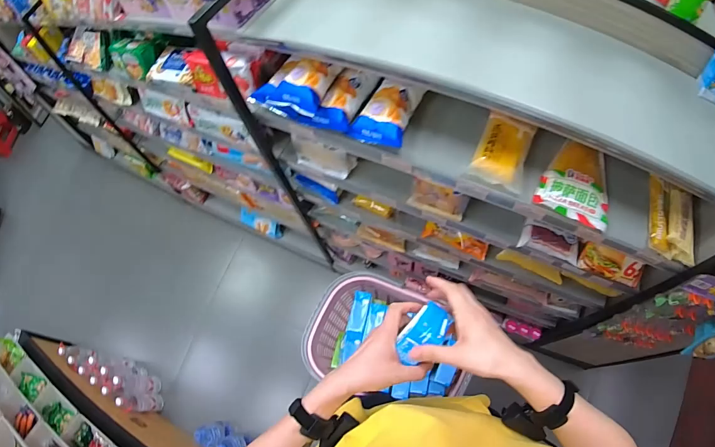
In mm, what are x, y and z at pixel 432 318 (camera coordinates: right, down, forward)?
(100, 128, 502)

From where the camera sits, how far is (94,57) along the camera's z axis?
89.1 cm

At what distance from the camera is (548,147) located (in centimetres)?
63.9

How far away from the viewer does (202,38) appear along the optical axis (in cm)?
53.7

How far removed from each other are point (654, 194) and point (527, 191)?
0.886ft

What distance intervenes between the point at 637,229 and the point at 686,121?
25.3 centimetres

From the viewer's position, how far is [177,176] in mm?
1641

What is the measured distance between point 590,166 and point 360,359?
1.695ft

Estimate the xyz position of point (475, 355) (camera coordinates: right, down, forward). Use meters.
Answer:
(0.141, 0.160, 0.435)

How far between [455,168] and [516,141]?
11.9cm

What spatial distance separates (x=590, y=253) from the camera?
0.694m

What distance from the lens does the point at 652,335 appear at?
71.8 cm

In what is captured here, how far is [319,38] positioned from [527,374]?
1.917ft

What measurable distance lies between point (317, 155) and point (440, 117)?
301 mm

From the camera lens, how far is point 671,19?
45.9 cm

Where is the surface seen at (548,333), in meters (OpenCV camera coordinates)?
(0.730, 0.434, 1.319)

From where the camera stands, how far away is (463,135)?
680mm

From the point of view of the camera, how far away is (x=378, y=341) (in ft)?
1.651
